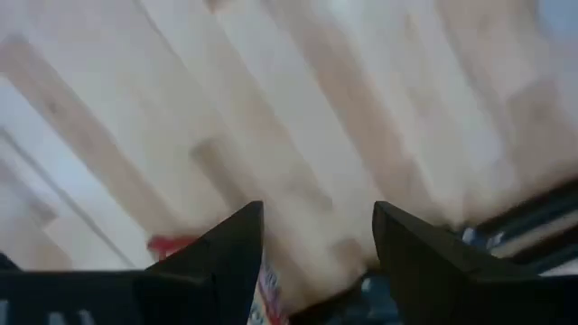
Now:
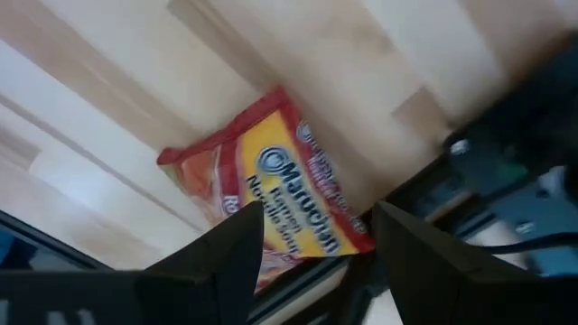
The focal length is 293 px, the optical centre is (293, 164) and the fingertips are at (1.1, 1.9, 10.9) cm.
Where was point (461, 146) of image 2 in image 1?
[365, 286]
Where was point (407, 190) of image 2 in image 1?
[327, 305]
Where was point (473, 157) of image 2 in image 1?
[375, 295]
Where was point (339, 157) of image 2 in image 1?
[282, 267]
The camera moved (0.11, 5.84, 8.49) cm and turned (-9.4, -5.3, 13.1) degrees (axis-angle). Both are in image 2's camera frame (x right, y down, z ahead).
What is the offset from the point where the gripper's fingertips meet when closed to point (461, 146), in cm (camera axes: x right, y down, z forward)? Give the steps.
In image 1: (365, 286)
Lens distortion: small
Corrected for the turn = (365, 286) rotated by (9.4, 5.3, -13.1) degrees = (410, 214)
Parallax in y = 214 - 146 = 68 px
Pixels from centre = 214 - 164 = 50 px
Depth = (focal length × move down - pixels from centre × move ahead) / parallax = (293 × 5.84 - 50 × 8.49) / 68 = (1711.12 - 424.5) / 68 = 1286.62 / 68 = 18.9 cm
Right of the camera = (x - centre x) × depth / focal length = (461 - 293) × 18.9 / 293 = 10.8 cm
Down from the camera = (y - centre y) × depth / focal length = (146 - 164) × 18.9 / 293 = -1.2 cm
From the fingertips = (right, down, depth) - fingertips = (10.8, -1.2, 18.9) - (1.1, 1.9, 10.9) = (9.7, -3.1, 8.0) cm
Between the fingers? no
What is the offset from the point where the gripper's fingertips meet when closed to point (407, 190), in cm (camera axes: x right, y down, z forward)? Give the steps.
In image 1: (327, 305)
Lens distortion: small
Corrected for the turn = (327, 305) rotated by (9.4, 5.3, -13.1) degrees = (377, 238)
Parallax in y = 238 - 190 = 48 px
Pixels from centre = 238 - 164 = 74 px
Depth = (focal length × move down - pixels from centre × move ahead) / parallax = (293 × 5.84 - 74 × 8.49) / 48 = (1711.12 - 628.26) / 48 = 1082.86 / 48 = 22.6 cm
Right of the camera ≈ 8.9 cm
Down from the camera ≈ 2.1 cm
From the fingertips = (right, down, depth) - fingertips = (8.9, 2.1, 22.6) - (1.1, 1.9, 10.9) = (7.8, 0.2, 11.7) cm
Between the fingers? no
